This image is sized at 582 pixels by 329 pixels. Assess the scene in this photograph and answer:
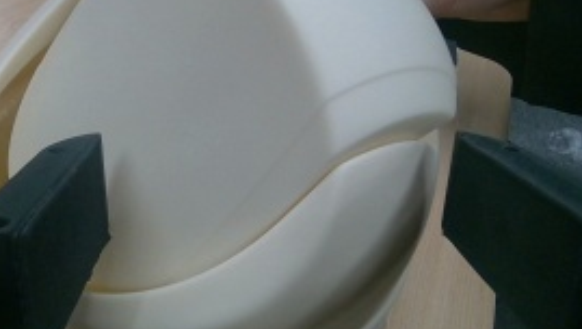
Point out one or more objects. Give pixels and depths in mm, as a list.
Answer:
- swing lid (234, 70): 97 mm

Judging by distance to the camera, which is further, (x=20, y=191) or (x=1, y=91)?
(x=1, y=91)

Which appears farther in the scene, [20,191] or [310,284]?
[310,284]

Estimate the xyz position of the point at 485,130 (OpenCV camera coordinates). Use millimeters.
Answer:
(165, -30, 429)

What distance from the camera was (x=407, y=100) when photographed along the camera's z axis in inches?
4.07

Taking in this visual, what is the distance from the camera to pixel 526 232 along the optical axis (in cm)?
8.3

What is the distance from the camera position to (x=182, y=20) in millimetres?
90

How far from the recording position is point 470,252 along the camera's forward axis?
0.098 m

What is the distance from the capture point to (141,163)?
3.68 inches

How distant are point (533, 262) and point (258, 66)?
61 mm

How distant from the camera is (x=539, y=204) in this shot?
0.263 ft

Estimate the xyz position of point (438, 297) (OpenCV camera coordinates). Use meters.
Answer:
(0.083, 0.076, 0.288)

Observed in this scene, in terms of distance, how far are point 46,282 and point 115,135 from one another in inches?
1.45

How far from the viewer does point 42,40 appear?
128 mm

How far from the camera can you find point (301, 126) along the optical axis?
0.319 feet

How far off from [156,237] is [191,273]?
0.041ft

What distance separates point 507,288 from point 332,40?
2.23 inches

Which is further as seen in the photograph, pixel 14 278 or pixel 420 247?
pixel 420 247
